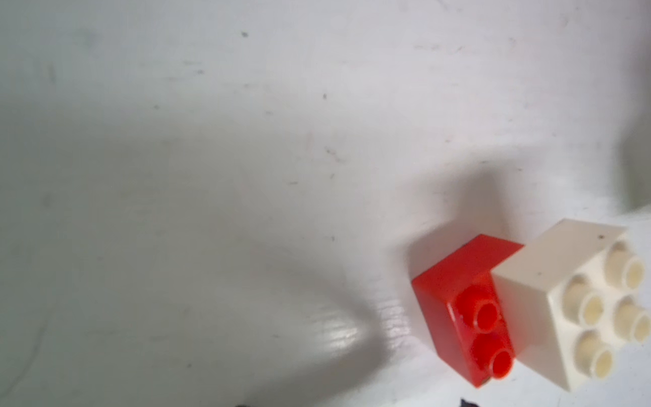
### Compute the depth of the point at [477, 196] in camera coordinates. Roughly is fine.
11 centimeters

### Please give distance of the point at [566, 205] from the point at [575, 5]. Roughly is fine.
6 centimeters

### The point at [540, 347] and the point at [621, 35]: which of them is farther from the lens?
the point at [621, 35]

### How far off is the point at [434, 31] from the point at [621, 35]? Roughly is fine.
8 centimeters

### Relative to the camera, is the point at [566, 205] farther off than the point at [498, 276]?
yep

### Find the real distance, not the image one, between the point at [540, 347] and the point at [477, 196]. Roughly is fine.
5 centimeters

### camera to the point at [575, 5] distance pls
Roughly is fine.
11 centimeters

